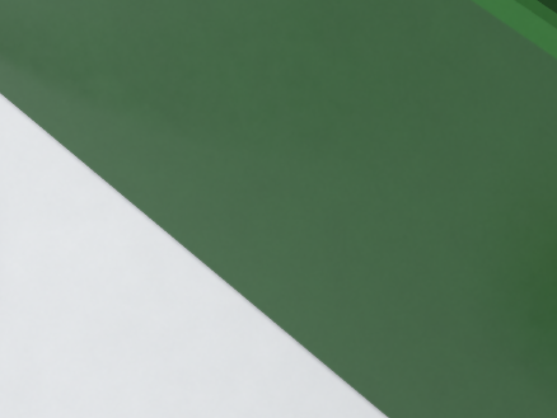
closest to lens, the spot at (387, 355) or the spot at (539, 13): The spot at (387, 355)
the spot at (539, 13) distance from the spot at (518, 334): 28.7 centimeters
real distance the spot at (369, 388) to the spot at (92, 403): 11.4 centimeters
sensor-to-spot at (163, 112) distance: 38.3 centimeters
